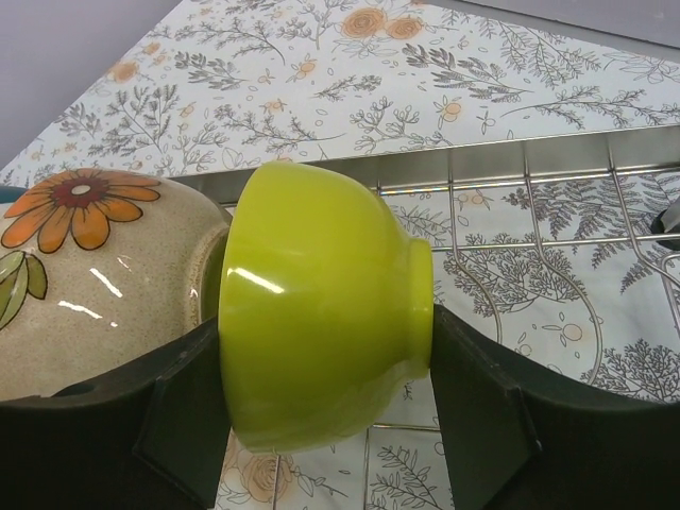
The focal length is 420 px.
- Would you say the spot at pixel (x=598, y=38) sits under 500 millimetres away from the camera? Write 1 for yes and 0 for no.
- 1
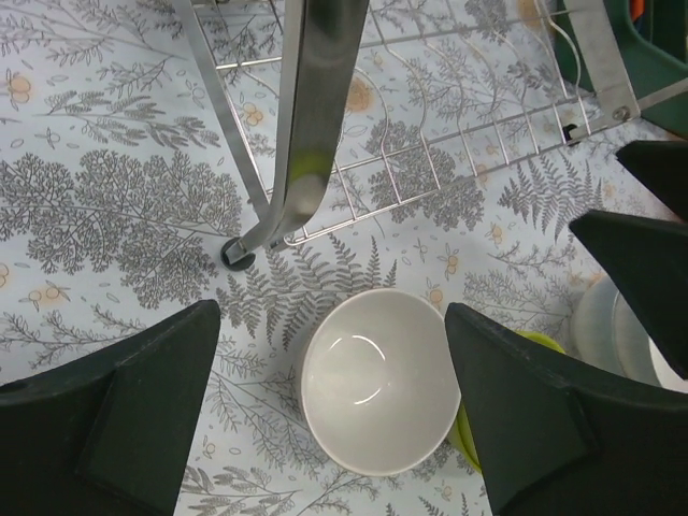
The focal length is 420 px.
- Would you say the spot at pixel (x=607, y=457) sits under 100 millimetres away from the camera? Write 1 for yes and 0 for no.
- 1
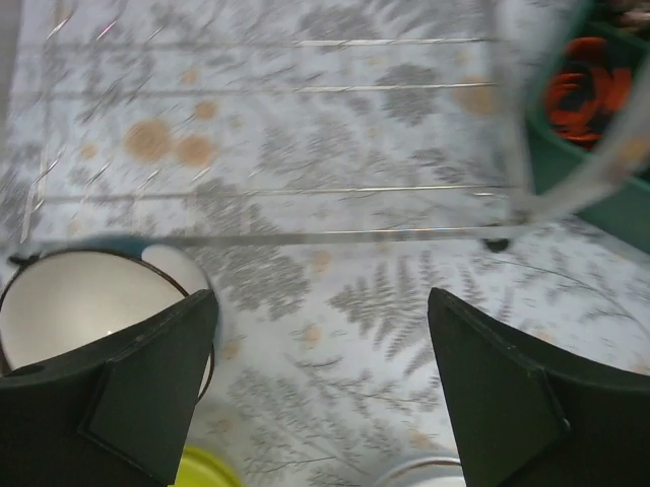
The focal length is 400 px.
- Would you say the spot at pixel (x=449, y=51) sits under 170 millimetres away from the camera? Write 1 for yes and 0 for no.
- 0
